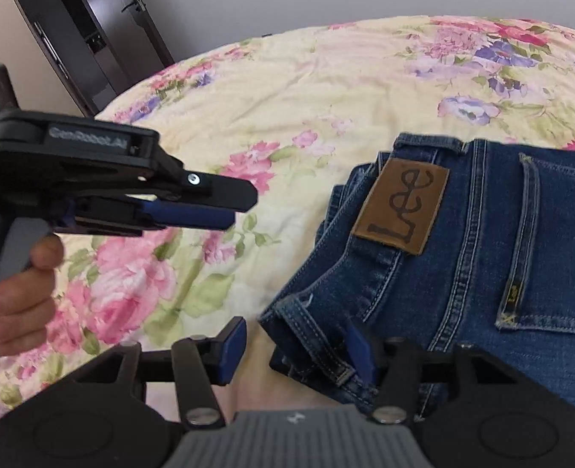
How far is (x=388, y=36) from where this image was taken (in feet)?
1.80

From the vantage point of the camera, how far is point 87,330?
297mm

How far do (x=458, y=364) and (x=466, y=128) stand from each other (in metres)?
0.31

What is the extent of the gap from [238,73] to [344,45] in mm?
237

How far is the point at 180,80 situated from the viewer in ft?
2.54

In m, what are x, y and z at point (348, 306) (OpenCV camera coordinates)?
(0.037, 0.043, 0.186)

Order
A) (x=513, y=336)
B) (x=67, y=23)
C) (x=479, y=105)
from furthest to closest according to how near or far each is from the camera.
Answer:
1. (x=67, y=23)
2. (x=479, y=105)
3. (x=513, y=336)

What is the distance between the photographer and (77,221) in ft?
0.48

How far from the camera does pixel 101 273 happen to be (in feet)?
1.16

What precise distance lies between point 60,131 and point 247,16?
7.256ft

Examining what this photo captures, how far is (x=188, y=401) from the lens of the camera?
61mm

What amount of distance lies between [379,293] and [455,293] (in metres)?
0.05

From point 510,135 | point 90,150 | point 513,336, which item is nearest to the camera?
point 90,150

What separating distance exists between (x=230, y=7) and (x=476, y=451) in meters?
2.38

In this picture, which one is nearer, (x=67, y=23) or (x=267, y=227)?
(x=267, y=227)

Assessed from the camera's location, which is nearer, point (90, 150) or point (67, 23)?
point (90, 150)

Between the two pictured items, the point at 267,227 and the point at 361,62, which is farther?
the point at 361,62

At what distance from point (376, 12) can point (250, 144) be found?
1.59 m

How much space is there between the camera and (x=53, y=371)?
11.31 inches

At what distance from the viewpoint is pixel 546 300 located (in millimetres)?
143

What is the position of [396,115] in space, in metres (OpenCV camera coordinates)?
(0.131, -0.145, 0.352)

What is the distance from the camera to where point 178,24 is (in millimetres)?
2021

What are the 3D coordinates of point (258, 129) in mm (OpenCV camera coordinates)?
(-42, -149, 438)
